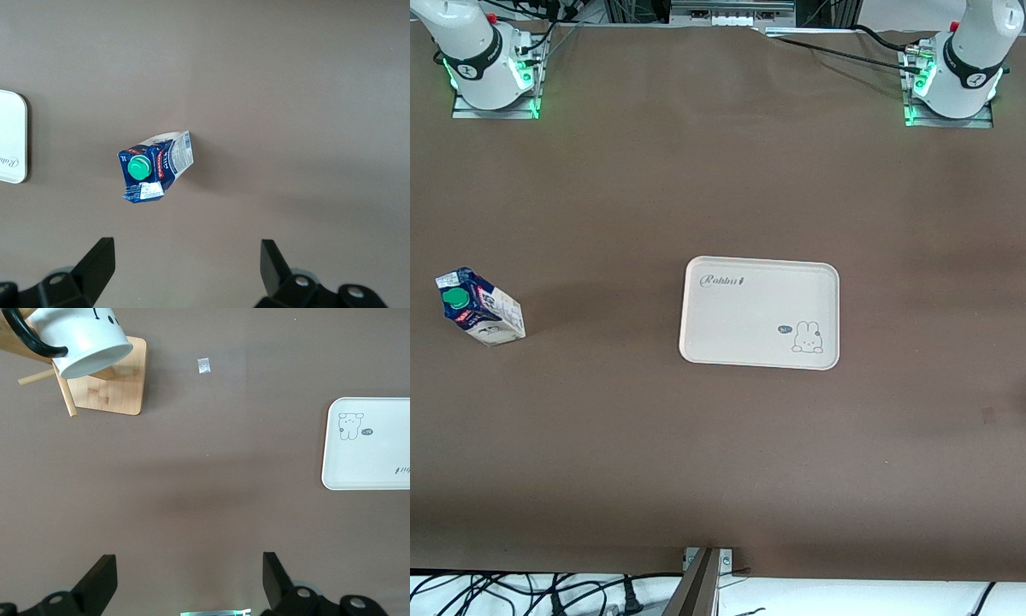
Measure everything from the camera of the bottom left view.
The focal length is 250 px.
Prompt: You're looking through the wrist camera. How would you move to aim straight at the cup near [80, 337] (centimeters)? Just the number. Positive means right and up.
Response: (-12.4, +18.8)

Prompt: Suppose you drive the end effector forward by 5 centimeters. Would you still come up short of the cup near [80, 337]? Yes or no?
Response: yes

